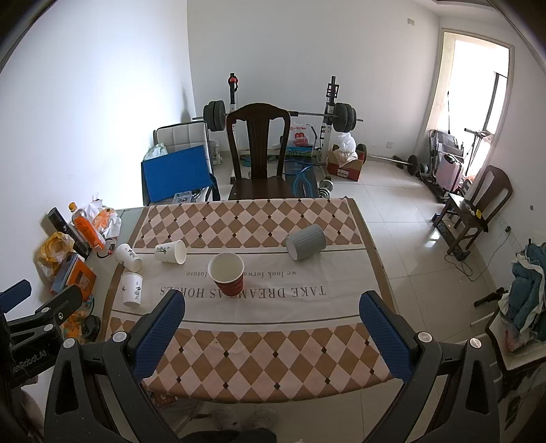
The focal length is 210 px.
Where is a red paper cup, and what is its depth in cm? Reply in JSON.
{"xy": [226, 268], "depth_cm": 52.5}
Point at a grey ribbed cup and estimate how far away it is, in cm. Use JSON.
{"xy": [306, 242], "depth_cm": 60.2}
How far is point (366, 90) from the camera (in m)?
1.915
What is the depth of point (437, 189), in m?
2.125
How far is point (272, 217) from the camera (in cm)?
77.2
